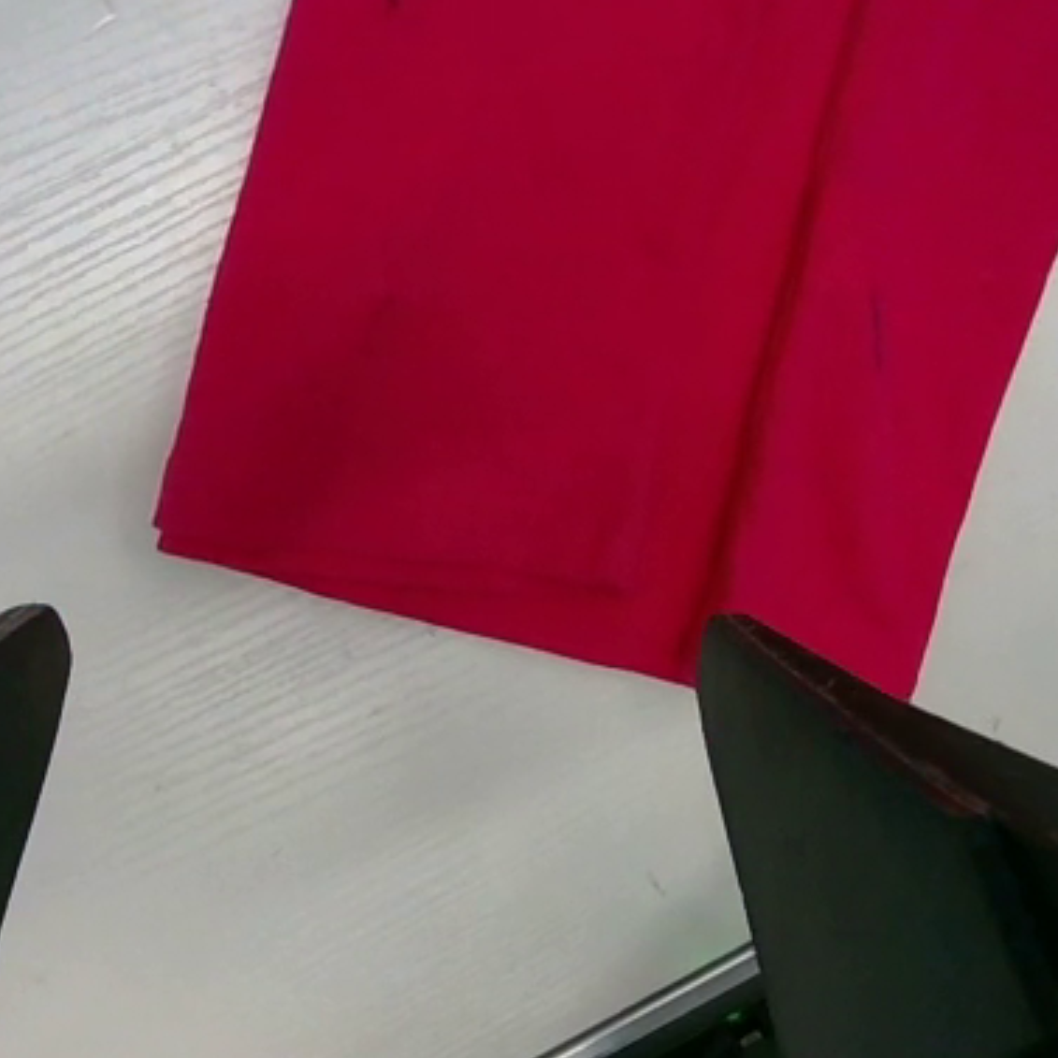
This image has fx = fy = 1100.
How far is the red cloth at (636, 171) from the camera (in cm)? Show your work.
Real size ≈ 22.5 cm
Endpoints: (275, 74), (1042, 280)
Size in the image = √((1042 - 275)² + (280 - 74)²) = 794 px
Depth = focal length · real size / size in the image = 1100 · 22.5 / 794 = 31.2 cm
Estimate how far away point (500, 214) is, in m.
0.290
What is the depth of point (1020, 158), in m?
0.309
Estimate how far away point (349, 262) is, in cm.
28.6
